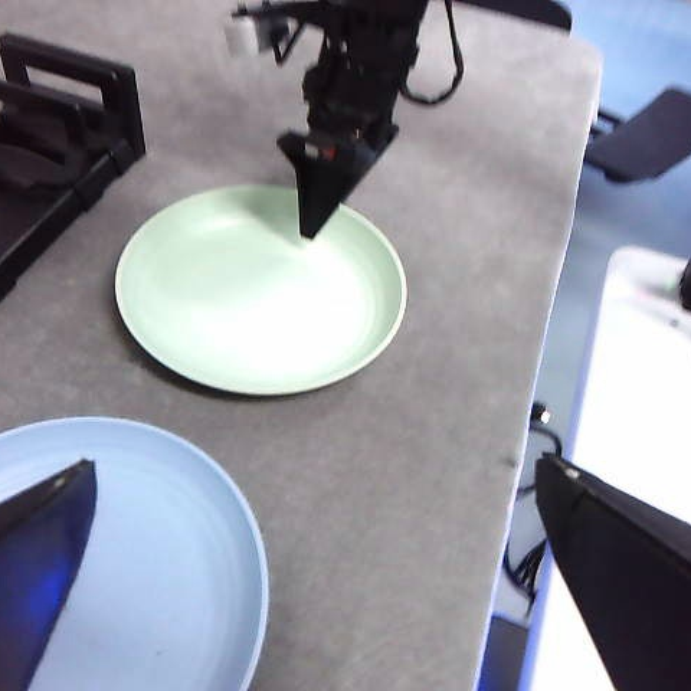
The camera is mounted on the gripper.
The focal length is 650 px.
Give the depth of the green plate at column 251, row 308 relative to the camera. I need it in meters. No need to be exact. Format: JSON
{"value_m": 0.47}

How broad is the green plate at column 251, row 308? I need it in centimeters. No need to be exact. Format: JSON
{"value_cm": 20}

